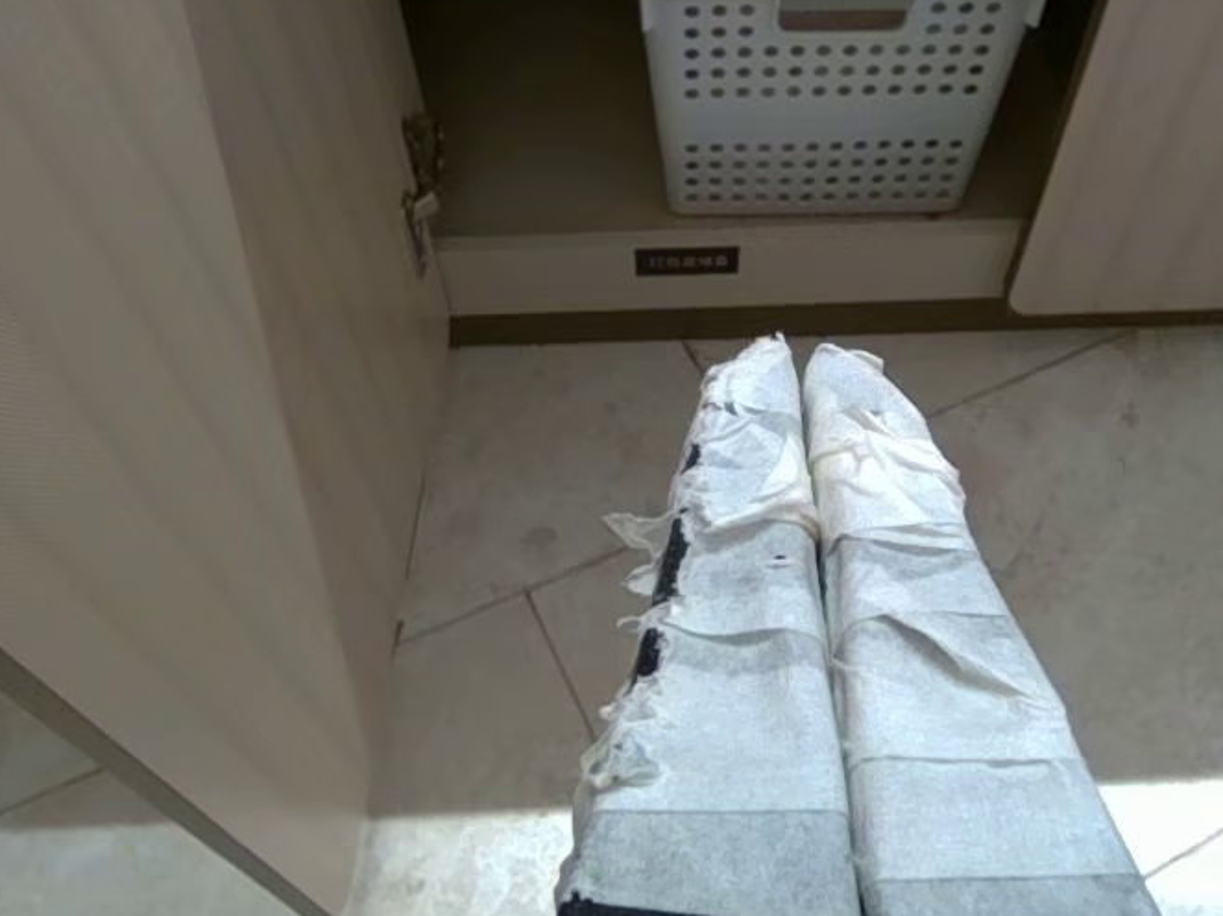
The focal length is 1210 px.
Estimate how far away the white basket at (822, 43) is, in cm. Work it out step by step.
Physical size ≈ 24.7 cm
Edge pixels: (649, 74), (1042, 6)
Size in pixels = √((1042 - 649)² + (74 - 6)²) = 399 px
Distance from the camera = focal length × physical size / size in pixels = 1210 × 24.7 / 399 = 74.9 cm
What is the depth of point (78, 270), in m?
0.348
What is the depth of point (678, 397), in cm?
89.7
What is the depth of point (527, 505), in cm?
84.8
